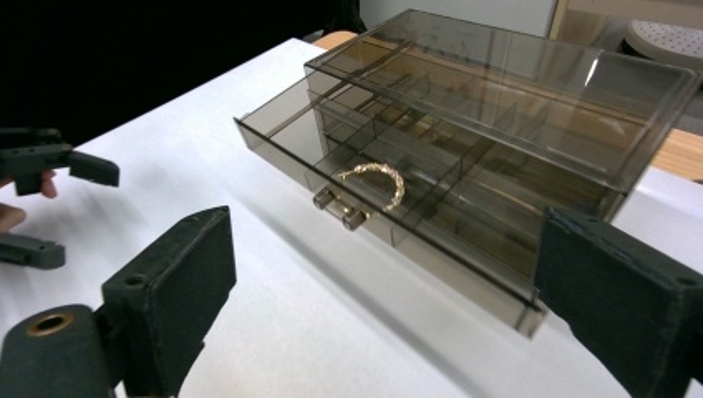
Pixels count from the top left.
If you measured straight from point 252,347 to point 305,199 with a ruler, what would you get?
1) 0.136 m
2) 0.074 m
1
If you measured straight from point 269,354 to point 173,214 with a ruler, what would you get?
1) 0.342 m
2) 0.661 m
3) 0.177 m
3
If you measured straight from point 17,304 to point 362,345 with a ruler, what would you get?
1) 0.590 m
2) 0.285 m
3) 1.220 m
2
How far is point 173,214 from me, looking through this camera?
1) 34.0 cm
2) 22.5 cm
1
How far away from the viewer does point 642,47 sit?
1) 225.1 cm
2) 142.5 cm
2
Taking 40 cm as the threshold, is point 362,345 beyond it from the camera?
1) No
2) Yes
1
